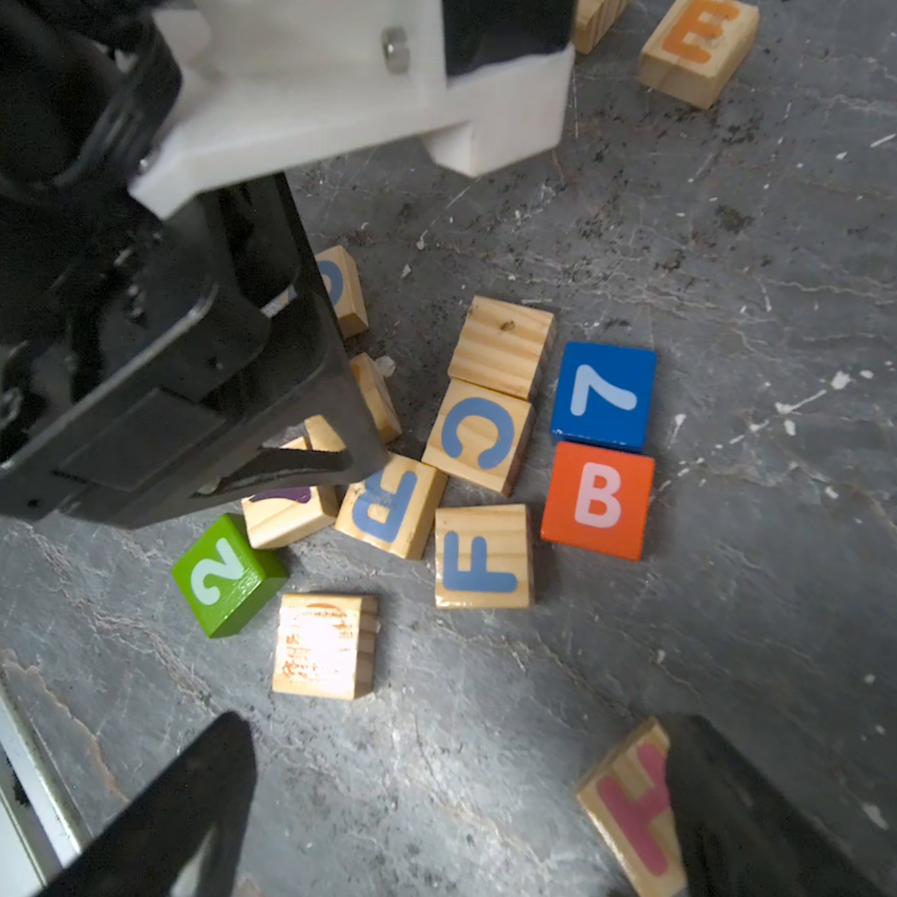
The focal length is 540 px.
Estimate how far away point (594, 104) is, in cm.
21.5
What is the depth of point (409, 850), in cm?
16.7
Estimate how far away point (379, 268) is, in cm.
22.3
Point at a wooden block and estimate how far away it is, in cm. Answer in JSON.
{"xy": [697, 49], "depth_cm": 19.2}
